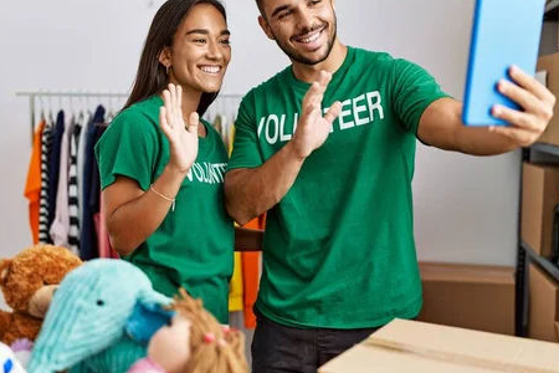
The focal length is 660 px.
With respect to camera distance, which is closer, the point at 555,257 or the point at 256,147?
the point at 256,147

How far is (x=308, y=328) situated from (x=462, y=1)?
5.77 ft

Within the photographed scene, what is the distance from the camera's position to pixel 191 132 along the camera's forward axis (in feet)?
4.04

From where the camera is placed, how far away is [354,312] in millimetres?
1445

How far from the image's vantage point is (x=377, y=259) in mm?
1442

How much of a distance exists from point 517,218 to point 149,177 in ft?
6.21

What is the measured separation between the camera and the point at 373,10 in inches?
108

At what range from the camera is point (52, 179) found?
2.67 metres

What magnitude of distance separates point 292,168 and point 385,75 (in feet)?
1.07

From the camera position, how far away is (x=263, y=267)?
157cm

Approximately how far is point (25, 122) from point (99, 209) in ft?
2.69

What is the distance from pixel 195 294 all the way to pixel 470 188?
1732mm

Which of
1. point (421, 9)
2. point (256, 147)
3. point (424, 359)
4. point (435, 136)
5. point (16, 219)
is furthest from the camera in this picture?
point (16, 219)

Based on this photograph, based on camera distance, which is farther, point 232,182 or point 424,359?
point 232,182

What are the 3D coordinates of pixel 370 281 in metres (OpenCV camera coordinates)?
(0.20, 0.21, 1.44)

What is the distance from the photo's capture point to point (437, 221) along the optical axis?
9.22 ft

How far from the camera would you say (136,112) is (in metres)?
1.38

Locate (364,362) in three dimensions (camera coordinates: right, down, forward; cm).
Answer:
(12, 24, 90)

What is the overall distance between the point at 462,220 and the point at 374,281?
4.80 ft

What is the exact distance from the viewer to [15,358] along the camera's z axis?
2.69 ft

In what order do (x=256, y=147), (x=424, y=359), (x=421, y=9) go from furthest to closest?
1. (x=421, y=9)
2. (x=256, y=147)
3. (x=424, y=359)

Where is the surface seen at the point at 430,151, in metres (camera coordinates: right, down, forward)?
(0.64, -0.15, 2.78)

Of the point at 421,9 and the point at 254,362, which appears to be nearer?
the point at 254,362
